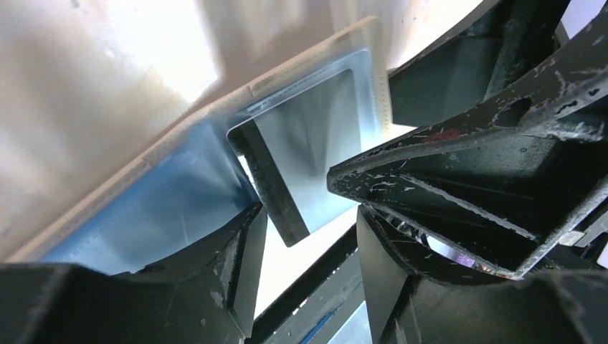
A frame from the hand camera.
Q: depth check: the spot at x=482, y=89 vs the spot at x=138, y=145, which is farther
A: the spot at x=482, y=89
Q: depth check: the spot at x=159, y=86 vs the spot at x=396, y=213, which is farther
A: the spot at x=396, y=213
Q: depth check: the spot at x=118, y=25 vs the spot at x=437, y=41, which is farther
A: the spot at x=437, y=41
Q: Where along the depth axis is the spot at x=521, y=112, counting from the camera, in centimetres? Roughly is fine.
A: roughly 8 cm
